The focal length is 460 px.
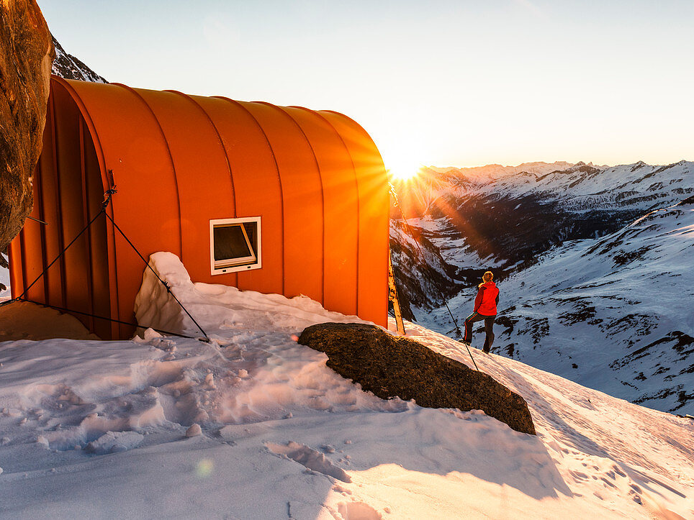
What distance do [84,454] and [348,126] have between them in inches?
348

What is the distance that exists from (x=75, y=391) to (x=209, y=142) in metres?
4.88

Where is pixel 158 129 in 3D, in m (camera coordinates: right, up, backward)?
(-2.97, 2.07, -7.18)

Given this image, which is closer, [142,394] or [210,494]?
[210,494]

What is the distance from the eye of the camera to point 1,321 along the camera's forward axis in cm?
767

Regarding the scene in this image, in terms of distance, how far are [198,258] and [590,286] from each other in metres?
49.3

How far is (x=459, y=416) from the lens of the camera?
5.08 meters

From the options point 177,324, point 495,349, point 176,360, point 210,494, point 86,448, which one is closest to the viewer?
point 210,494

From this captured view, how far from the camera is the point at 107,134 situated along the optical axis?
662cm

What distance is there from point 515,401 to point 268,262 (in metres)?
4.70

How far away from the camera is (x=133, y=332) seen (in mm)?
6726

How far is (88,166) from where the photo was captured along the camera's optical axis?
6.85 meters

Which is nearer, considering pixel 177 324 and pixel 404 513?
pixel 404 513

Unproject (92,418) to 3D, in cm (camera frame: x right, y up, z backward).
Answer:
(-197, -123, -353)

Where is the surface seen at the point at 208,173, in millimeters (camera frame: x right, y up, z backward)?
(-2259, 1410, -7428)

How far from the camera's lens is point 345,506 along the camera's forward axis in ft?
9.34

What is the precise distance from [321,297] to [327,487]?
6.26m

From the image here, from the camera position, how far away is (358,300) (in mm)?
10030

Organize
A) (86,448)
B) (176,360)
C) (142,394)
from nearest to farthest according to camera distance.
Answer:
(86,448), (142,394), (176,360)

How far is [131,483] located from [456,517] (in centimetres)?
215

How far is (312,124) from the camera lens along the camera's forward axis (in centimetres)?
964

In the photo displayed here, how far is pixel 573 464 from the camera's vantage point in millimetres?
5121

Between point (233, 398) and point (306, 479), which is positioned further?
point (233, 398)
